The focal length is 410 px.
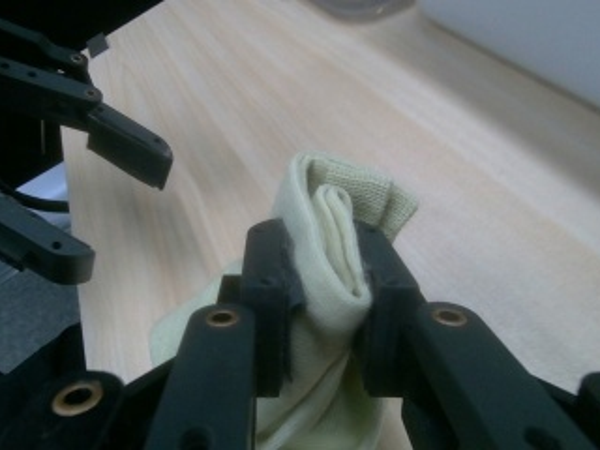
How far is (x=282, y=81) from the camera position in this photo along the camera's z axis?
0.26m

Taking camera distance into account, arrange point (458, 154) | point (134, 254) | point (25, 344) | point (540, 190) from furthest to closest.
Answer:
1. point (25, 344)
2. point (134, 254)
3. point (458, 154)
4. point (540, 190)

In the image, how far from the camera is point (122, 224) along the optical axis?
0.22 metres

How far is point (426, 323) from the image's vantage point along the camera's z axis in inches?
2.63

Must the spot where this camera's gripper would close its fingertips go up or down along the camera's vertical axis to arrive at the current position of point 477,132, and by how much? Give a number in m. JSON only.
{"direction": "up", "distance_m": 0.048}

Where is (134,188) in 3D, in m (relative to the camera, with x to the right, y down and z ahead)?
(-0.100, -0.022, 0.240)

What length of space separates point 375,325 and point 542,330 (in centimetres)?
8.8

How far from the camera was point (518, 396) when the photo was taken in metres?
0.05

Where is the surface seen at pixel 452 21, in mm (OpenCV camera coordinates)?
(81, -108, 221)

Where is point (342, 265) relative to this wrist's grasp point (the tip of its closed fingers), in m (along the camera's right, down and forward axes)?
(0.007, 0.002, -0.029)

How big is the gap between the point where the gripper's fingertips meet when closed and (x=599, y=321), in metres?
0.10

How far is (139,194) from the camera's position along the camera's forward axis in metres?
0.23

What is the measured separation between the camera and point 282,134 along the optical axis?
22.8cm

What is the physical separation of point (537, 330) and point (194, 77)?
0.866ft

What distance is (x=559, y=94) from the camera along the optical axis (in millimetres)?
187

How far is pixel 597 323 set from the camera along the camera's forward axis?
0.430 feet

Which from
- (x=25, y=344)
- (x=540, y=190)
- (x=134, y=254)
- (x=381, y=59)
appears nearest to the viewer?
(x=540, y=190)

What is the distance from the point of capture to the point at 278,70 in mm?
267

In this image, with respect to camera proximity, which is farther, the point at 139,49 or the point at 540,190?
the point at 139,49

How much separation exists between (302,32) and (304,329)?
0.26 metres

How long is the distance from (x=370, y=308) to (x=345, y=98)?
175 mm

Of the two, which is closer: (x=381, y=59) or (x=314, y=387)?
(x=314, y=387)

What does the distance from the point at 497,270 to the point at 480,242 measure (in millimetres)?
13

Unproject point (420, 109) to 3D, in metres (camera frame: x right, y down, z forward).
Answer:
(0.060, -0.057, 0.206)

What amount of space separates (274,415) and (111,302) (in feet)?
0.45

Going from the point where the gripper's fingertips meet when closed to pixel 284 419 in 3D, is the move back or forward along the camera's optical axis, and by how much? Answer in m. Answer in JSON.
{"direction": "back", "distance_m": 0.023}

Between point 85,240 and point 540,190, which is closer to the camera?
point 540,190
